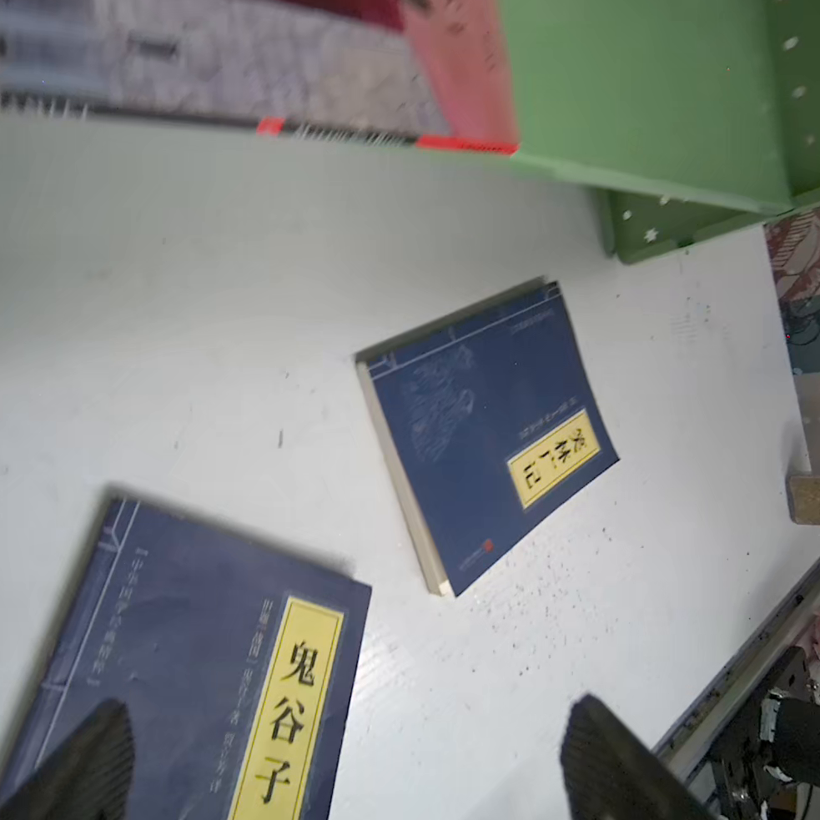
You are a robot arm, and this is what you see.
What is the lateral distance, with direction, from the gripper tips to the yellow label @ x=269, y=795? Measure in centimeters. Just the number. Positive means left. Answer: +3.3
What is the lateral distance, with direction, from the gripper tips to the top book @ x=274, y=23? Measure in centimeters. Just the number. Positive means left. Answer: +1.8
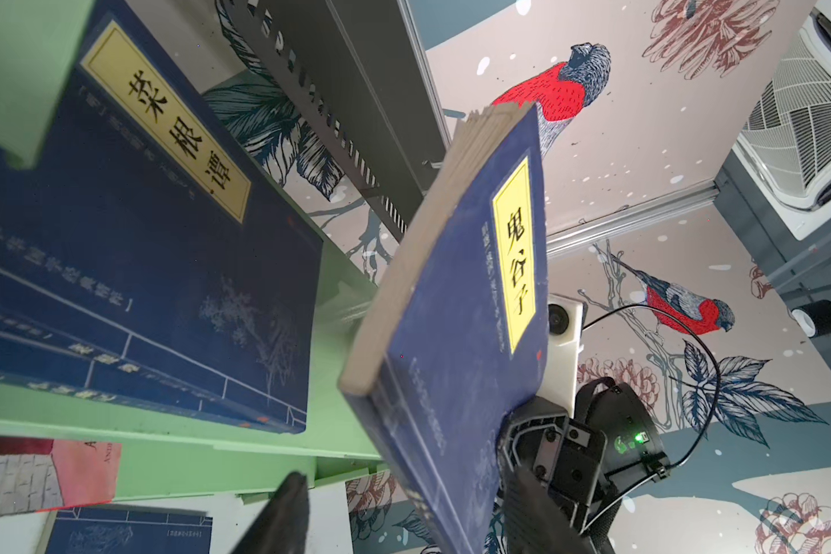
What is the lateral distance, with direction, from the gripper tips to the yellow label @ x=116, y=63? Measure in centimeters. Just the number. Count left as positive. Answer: +11.6
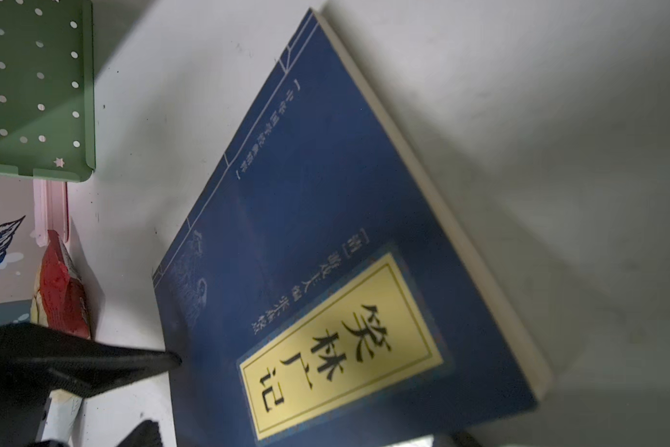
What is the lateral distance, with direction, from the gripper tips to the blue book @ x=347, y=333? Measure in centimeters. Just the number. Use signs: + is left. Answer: -1.5
